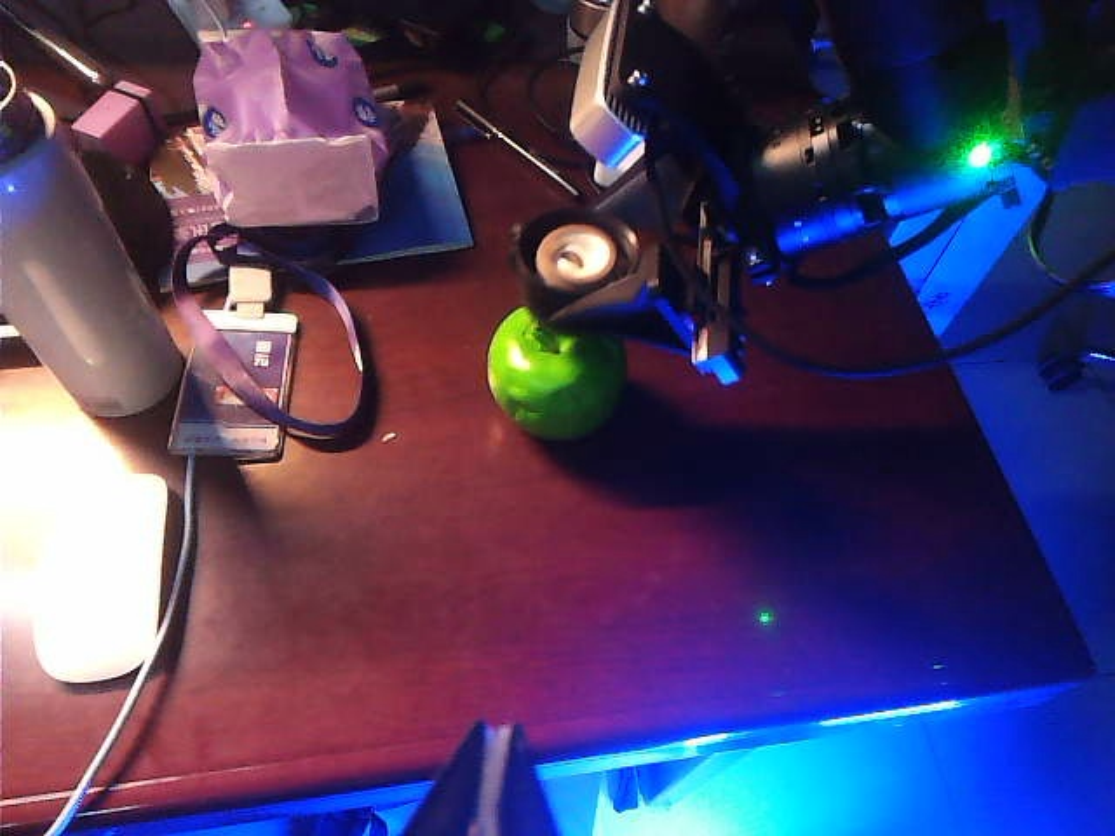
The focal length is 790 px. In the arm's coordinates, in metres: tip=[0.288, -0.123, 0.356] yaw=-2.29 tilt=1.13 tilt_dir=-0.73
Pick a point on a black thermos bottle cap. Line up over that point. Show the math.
Black thermos bottle cap: at (574, 258)
Going straight down, the gripper lands: below the image
Gap right in the image ≈ 0.011 m
Gap up in the image ≈ 0.278 m
Image right, in the arm's axes = (cos(yaw), sin(yaw)) = (cos(-2.29), sin(-2.29)) = (-0.659, -0.752)
Image up, in the arm's axes = (-sin(yaw), cos(yaw)) = (0.752, -0.659)
Move = gap right * image right + gap up * image up = 0.011 * (-0.659, -0.752) + 0.278 * (0.752, -0.659) = (0.202, -0.191) m
Target = tip + move = (0.288, -0.123) + (0.202, -0.191) = (0.490, -0.314) m
Length of the move = sqrt(0.202^2 + (-0.191)^2) = 0.278 m
Lined up before moving (within 0.02 m)? 0.278 >= 0.02, so no
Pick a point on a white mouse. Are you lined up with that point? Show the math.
White mouse: at (98, 573)
Going straight down, the gripper lands: below the image
Gap right in the image ≈ -0.228 m
Gap up in the image ≈ 0.146 m
Image right, in the arm's axes = (cos(yaw), sin(yaw)) = (cos(-2.29), sin(-2.29)) = (-0.659, -0.752)
Image up, in the arm's axes = (-sin(yaw), cos(yaw)) = (0.752, -0.659)
Move = gap right * image right + gap up * image up = -0.228 * (-0.659, -0.752) + 0.146 * (0.752, -0.659) = (0.260, 0.075) m
Target = tip + move = (0.288, -0.123) + (0.260, 0.075) = (0.548, -0.048) m
Length of the move = sqrt(0.260^2 + 0.075^2) = 0.271 m
Lined up (within 0.02 m)? 0.271 >= 0.02, so no
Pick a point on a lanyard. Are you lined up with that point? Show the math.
Lanyard: at (236, 377)
Going straight down, the gripper lands: below the image
Gap right in the image ≈ -0.191 m
Gap up in the image ≈ 0.276 m
Image right, in the arm's axes = (cos(yaw), sin(yaw)) = (cos(-2.29), sin(-2.29)) = (-0.659, -0.752)
Image up, in the arm's axes = (-sin(yaw), cos(yaw)) = (0.752, -0.659)
Move = gap right * image right + gap up * image up = -0.191 * (-0.659, -0.752) + 0.276 * (0.752, -0.659) = (0.333, -0.038) m
Target = tip + move = (0.288, -0.123) + (0.333, -0.038) = (0.621, -0.161) m
Length of the move = sqrt(0.333^2 + (-0.038)^2) = 0.335 m
Lined up (within 0.02 m)? 0.335 >= 0.02, so no
